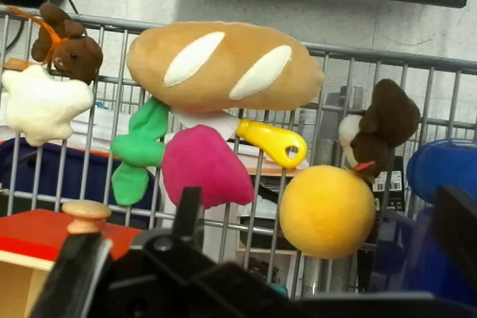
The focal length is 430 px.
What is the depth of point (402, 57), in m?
0.324
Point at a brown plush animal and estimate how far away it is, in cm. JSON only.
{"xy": [387, 122], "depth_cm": 29.1}
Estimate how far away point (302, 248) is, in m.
0.297
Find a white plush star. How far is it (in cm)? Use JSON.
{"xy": [44, 104], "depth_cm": 31.7}
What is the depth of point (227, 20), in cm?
105.1
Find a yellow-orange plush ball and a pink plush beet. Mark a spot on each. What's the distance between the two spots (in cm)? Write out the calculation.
Yellow-orange plush ball: at (327, 212), depth ≈ 28.1 cm
Pink plush beet: at (206, 165), depth ≈ 29.9 cm
Offset across the image ≈ 8.7 cm
Depth offset = 29.9 − 28.1 = 1.8 cm
Distance = √(offset across the image² + depth offset²) = √(8.7² + 1.8²) = 8.9 cm
